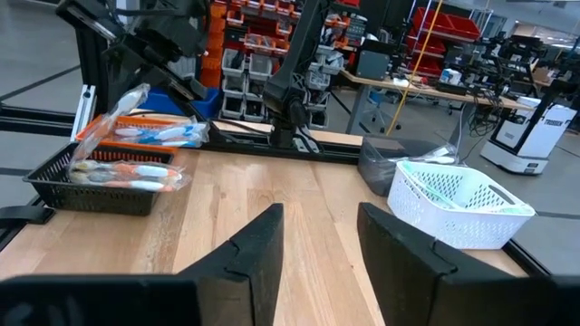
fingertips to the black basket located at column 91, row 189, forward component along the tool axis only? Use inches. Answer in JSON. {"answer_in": 9.5}
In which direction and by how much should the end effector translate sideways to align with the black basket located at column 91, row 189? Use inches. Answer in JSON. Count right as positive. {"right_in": -10.6}
